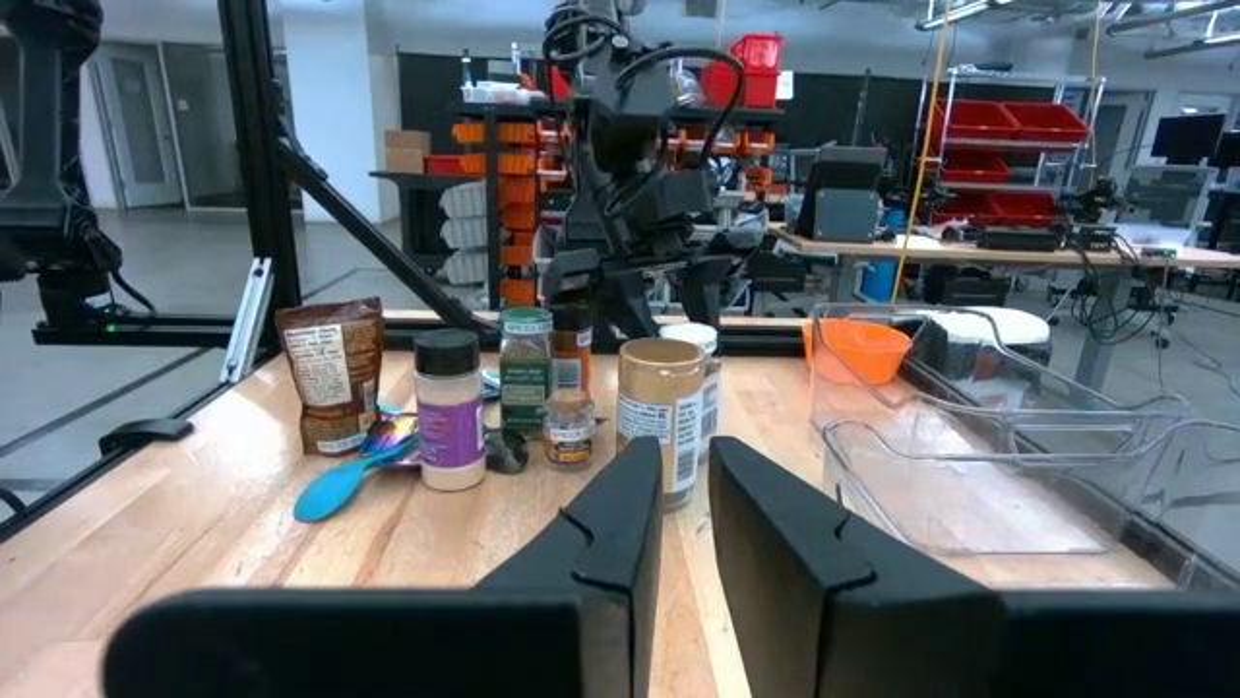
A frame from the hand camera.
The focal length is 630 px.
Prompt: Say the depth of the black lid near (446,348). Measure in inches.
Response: 16.4 in

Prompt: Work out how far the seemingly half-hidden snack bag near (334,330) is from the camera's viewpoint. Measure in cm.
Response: 46.6 cm

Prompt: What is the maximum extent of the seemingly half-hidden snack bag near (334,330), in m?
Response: 0.113 m

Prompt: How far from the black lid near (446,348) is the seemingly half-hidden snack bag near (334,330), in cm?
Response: 11.0 cm

